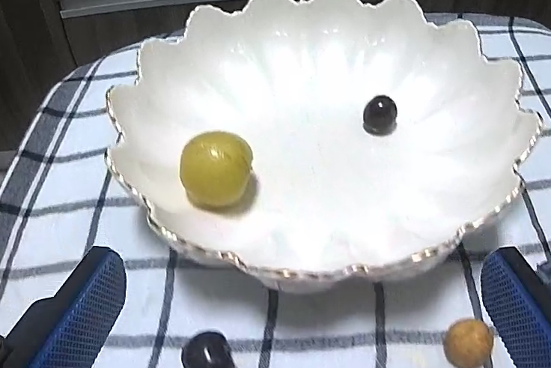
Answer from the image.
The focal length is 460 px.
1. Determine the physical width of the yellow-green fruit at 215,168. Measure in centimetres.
Somewhere near 4.6 cm.
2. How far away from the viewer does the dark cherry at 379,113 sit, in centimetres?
It's 33.6 cm away.
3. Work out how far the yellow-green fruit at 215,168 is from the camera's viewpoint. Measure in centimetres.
I'd estimate 27.0 cm.
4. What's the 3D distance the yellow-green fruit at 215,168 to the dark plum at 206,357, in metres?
0.111 m
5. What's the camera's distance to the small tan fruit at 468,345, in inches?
Estimated at 8.1 in.
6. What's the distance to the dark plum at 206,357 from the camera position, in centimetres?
About 20.5 cm.
